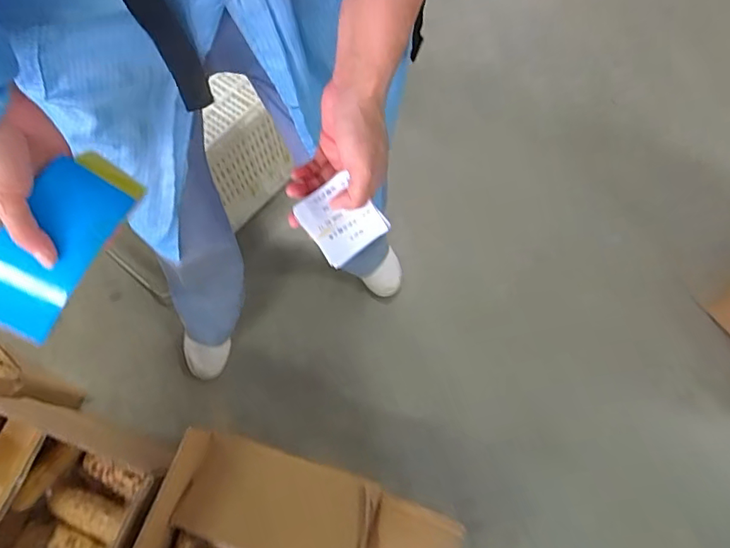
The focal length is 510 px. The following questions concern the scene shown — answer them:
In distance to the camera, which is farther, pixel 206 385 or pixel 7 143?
pixel 206 385

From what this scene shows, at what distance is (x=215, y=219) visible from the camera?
75.5cm

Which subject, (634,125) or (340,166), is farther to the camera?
(634,125)

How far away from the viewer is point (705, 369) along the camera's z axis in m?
1.062

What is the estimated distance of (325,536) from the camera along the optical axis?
728mm

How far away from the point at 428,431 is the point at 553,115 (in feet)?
2.940

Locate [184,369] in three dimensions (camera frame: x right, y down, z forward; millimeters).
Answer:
(-364, 192, 1024)

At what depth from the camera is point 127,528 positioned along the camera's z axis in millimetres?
620

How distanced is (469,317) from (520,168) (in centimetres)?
48.5

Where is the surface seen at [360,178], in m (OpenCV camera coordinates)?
(-0.004, -0.076, 0.404)

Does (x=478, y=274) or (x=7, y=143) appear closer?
(x=7, y=143)

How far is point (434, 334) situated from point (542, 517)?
1.310ft

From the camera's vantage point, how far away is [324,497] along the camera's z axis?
76.2 centimetres

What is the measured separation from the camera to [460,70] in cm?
136.6

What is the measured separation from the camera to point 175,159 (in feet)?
1.877

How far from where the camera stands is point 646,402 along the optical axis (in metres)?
1.106

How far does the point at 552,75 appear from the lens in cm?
135.7

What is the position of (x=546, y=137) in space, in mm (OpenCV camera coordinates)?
(484, -363, 1352)

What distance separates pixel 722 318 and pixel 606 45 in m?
0.775

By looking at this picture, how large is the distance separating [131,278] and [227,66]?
0.635 meters

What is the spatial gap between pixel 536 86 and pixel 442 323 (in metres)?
0.728

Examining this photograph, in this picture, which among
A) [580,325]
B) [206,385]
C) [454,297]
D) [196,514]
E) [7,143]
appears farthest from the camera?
[580,325]

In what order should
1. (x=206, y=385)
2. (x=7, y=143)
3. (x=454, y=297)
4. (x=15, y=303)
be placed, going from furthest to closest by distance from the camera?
(x=454, y=297), (x=206, y=385), (x=15, y=303), (x=7, y=143)
